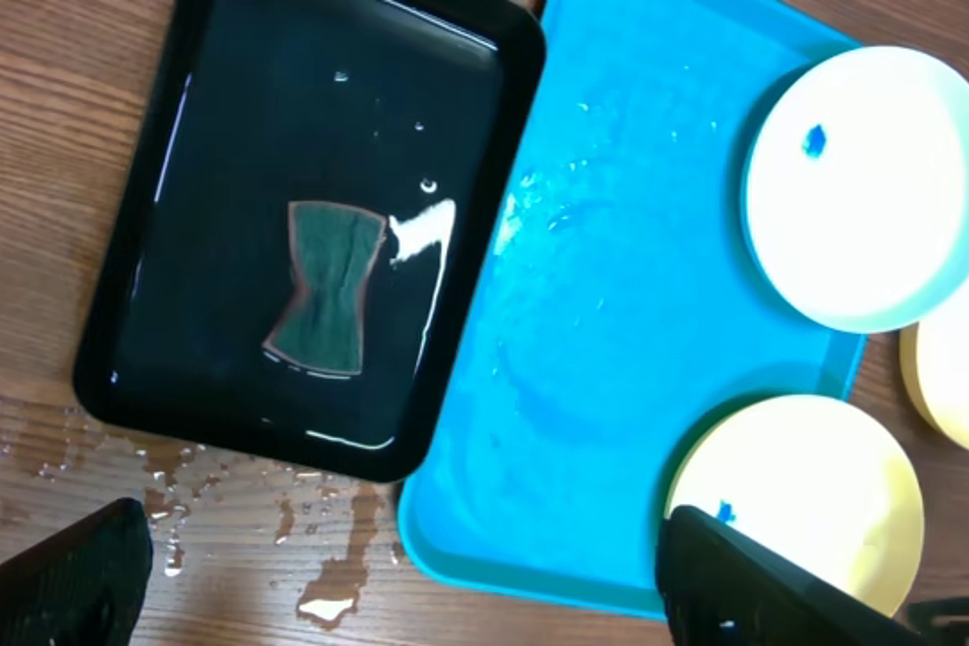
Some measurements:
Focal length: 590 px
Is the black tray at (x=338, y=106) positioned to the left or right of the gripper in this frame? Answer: left
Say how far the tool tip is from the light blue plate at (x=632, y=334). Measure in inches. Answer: around 13.0 in
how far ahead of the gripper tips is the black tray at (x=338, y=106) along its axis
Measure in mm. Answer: around 279 mm
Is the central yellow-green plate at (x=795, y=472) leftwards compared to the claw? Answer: no
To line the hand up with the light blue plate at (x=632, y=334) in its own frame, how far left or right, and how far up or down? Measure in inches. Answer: 5.9 in to the right, 4.1 in down
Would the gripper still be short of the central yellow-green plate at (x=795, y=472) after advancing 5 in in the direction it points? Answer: yes
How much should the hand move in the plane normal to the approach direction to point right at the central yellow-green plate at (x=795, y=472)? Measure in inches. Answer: 11.0 in to the right, 8.1 in down
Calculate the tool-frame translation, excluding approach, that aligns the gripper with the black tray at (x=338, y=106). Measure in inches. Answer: 1.5 in to the left, 1.5 in up
